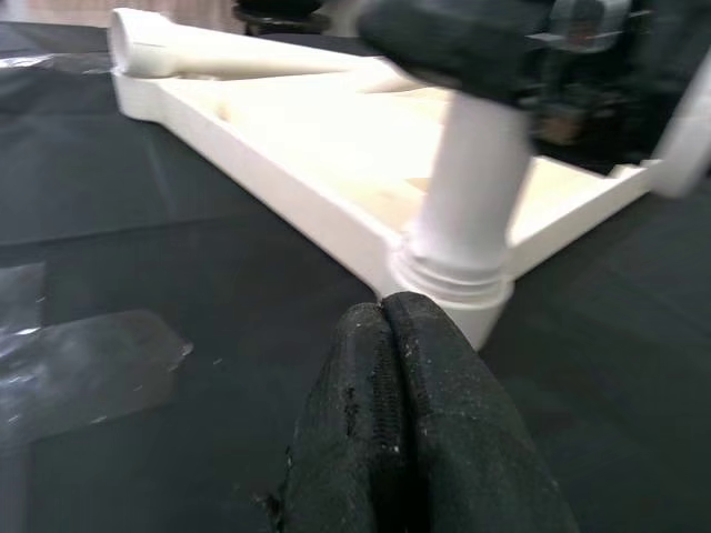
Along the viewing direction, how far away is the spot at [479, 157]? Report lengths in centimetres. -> Somewhere near 15.9 centimetres.
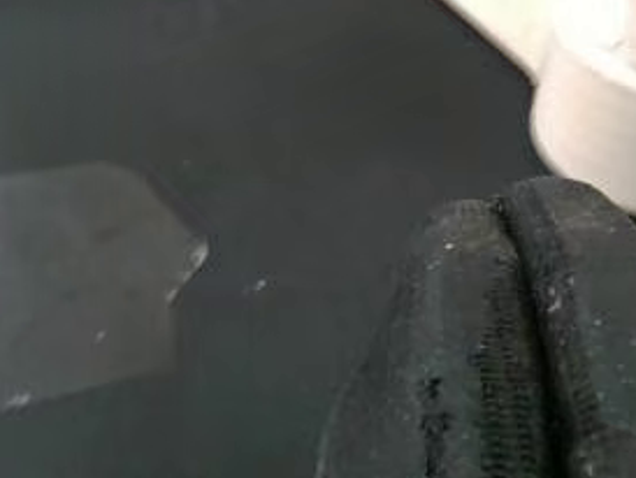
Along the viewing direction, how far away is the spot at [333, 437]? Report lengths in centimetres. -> Somewhere near 7.1 centimetres.
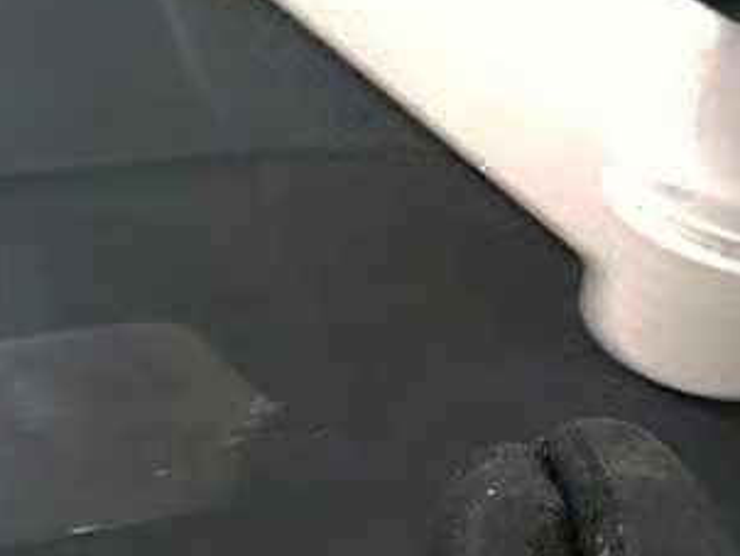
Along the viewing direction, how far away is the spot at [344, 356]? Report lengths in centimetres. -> Somewhere near 21.8 centimetres.
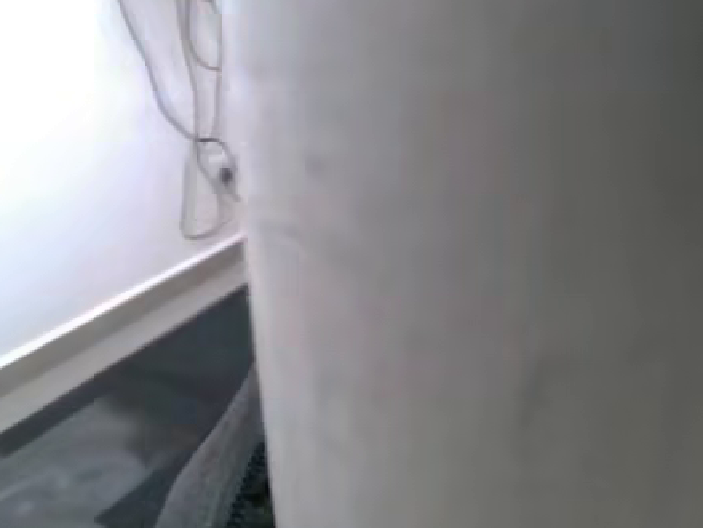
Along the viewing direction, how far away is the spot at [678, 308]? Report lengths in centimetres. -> Somewhere near 4.4 centimetres.
